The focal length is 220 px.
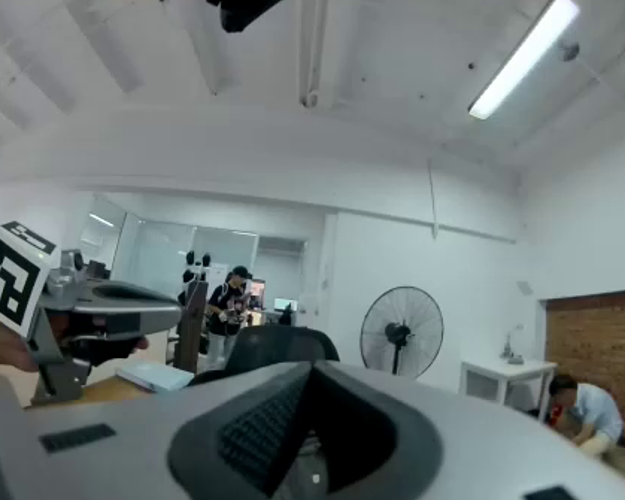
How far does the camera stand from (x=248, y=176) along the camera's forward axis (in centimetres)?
215.3

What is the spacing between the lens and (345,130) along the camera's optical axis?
234.2 centimetres

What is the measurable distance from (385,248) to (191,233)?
11.524 ft

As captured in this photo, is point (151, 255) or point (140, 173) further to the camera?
point (151, 255)

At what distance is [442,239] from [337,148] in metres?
1.454

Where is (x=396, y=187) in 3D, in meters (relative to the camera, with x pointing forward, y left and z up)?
(2.220, -0.866, 0.651)

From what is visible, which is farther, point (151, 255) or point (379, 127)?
point (151, 255)

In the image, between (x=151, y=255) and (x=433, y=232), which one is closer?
(x=433, y=232)

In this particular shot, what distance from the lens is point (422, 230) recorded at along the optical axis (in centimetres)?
215.6

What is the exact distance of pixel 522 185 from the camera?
2272mm

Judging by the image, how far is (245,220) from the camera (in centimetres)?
394.3

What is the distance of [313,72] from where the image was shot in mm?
1907

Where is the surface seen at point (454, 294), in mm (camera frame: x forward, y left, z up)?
(2041, -1429, -453)

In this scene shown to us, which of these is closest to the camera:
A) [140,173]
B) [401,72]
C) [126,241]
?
[401,72]

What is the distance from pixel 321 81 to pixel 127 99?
9.061 ft

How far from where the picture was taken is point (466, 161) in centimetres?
236.3

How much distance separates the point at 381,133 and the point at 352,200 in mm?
962

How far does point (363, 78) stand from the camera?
1.973 m

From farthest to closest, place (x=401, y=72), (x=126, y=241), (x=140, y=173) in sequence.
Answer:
1. (x=126, y=241)
2. (x=140, y=173)
3. (x=401, y=72)

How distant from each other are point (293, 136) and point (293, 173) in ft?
1.560

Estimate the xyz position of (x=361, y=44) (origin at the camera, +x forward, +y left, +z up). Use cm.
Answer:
(160.7, -44.0, 186.8)

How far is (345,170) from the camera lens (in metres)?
2.224

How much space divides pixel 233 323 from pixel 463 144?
3.460 meters
